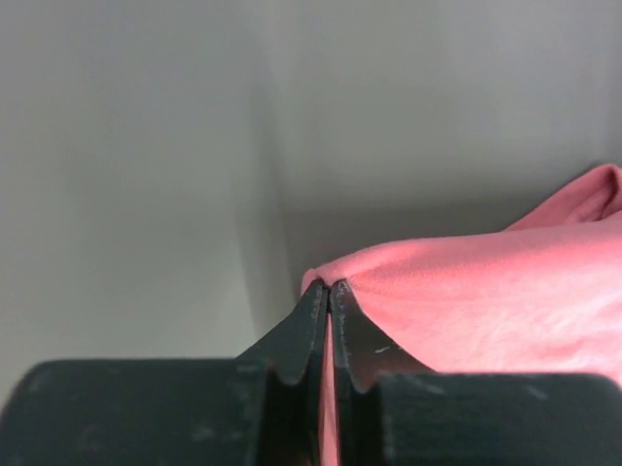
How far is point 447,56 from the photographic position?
20.8cm

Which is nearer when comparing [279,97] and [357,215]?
[279,97]

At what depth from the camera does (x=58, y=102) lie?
158 mm

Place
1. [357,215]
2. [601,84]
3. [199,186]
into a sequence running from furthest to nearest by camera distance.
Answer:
1. [601,84]
2. [357,215]
3. [199,186]

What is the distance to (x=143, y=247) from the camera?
175 millimetres

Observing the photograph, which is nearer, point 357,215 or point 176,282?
point 176,282

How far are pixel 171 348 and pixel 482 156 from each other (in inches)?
7.34

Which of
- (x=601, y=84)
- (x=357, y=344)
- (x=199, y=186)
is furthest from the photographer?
(x=601, y=84)

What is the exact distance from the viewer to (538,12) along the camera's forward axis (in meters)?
0.221

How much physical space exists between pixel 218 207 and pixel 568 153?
0.209 meters

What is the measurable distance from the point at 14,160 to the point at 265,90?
0.100 meters

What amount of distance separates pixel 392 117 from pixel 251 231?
0.291 feet

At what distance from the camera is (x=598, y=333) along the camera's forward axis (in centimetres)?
22.4

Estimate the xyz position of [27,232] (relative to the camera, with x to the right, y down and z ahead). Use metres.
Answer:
(-0.109, 0.000, 0.161)

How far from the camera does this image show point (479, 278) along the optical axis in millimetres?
172

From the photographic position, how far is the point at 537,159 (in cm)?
23.7

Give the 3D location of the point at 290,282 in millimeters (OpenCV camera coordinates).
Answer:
(-10, 24, 199)

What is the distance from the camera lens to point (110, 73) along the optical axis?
0.162 meters

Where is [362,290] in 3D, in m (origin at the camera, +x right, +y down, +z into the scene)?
(0.019, 0.022, 0.154)

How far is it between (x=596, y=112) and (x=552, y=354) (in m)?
0.150

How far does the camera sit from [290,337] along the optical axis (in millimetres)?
94

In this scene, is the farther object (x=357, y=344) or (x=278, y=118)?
(x=278, y=118)

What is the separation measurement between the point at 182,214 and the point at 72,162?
0.045 metres
